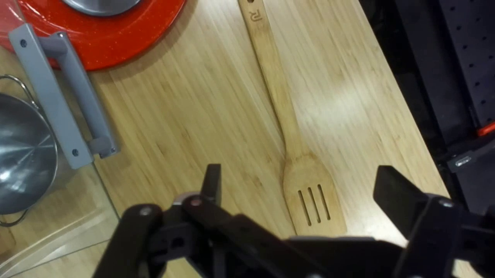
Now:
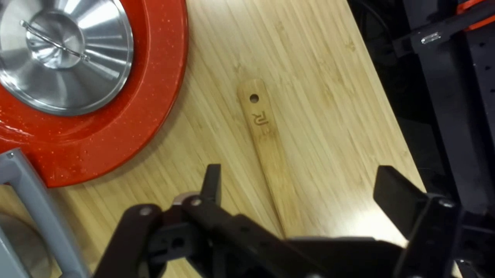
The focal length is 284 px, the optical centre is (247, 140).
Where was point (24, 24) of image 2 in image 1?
out of view
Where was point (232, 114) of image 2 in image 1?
[233, 16]
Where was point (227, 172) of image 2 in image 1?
[231, 68]
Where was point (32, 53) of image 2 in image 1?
out of view
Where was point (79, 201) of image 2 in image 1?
[107, 93]
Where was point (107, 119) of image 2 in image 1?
[133, 19]
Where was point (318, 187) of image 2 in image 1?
[306, 80]
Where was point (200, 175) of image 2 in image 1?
[207, 70]
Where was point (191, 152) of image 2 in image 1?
[200, 49]
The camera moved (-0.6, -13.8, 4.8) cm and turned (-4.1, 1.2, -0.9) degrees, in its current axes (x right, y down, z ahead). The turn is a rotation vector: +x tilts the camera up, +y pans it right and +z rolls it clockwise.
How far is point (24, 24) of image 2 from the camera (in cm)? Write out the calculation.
Same point in image 1: out of view, so can't triangulate
Depth by eye ≈ 22.9 cm
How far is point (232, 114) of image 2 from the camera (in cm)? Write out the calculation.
Same point in image 1: (233, 16)
Lens distortion: small
With the camera's turn undone = (233, 16) rotated by (4.1, -1.2, 0.9) degrees = (229, -9)
Shift in y = -9 - 114 = -123 px
Pixels from centre = -9 - 140 = -149 px
Depth = (focal length · move down - pixels from centre · move ahead) / shift = (284 · (-13.8) - (-149) · 4.8) / (-123) = (-3919.2 - (-715.2)) / (-123) = -3204 / (-123) = 26.0 cm
